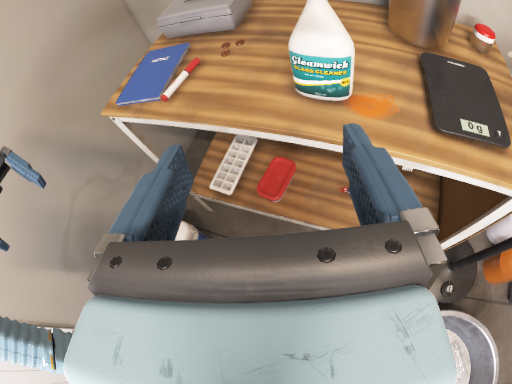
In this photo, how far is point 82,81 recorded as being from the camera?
74.1 cm

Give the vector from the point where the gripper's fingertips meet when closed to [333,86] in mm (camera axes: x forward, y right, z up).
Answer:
(235, 123, 150)

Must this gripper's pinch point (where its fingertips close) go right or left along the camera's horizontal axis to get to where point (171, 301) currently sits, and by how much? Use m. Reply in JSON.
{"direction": "left", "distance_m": 0.026}

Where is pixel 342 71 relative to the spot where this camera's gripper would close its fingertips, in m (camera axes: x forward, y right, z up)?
(0.203, 0.130, 0.163)

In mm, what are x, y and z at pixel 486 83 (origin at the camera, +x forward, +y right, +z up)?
(345, 472, 222)

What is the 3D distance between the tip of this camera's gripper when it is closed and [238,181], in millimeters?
882

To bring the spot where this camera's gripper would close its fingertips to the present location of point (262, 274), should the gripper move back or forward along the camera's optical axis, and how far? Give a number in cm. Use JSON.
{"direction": "back", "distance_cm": 9.2}

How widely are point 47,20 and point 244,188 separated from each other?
0.98 m

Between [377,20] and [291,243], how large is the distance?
2.280 feet

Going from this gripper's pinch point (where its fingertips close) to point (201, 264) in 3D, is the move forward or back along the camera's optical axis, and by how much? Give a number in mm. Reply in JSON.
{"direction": "back", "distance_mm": 87}

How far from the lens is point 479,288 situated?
0.81m

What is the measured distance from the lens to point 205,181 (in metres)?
1.07

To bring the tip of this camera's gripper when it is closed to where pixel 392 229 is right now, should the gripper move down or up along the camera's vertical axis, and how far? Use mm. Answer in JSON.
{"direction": "down", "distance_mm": 33}

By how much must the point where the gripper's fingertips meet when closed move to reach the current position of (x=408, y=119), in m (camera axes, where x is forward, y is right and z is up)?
(0.223, 0.255, 0.100)

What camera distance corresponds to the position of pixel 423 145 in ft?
1.15

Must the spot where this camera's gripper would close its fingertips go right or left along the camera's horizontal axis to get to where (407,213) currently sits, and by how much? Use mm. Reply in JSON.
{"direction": "right", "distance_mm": 46}

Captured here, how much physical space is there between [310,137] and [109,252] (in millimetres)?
380

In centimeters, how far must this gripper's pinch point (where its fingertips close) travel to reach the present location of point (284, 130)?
28.3

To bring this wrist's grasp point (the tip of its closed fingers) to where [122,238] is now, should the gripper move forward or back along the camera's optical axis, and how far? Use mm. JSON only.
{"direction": "back", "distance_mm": 62}

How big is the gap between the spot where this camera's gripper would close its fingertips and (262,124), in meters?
0.30
